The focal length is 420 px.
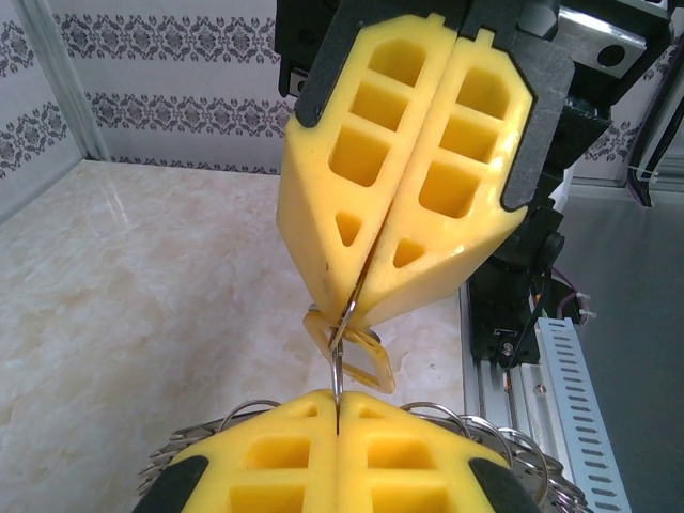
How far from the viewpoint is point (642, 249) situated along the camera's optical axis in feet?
1.907

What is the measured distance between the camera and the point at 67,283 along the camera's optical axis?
556mm

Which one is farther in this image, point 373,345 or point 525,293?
point 525,293

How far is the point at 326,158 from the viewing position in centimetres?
8.1

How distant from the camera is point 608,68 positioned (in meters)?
0.111

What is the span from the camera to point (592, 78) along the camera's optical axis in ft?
0.374

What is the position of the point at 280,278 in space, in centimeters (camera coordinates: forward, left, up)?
(55.4, 7.1, -2.4)

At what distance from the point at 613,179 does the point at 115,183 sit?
865 mm

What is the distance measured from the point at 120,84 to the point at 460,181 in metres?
0.870

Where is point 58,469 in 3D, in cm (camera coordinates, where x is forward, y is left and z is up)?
(37.4, 24.9, -18.9)

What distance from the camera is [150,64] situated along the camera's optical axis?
2.429ft

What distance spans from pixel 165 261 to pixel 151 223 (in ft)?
0.328

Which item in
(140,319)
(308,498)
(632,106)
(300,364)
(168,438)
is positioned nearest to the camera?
(308,498)

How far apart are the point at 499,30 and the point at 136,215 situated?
26.76 inches

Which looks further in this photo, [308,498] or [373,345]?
[373,345]

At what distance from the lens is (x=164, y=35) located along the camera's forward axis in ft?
2.304

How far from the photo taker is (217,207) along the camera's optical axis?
2.236 feet

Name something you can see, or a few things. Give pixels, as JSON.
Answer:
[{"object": "small yellow key", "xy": [386, 375]}, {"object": "keyring", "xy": [335, 378]}]
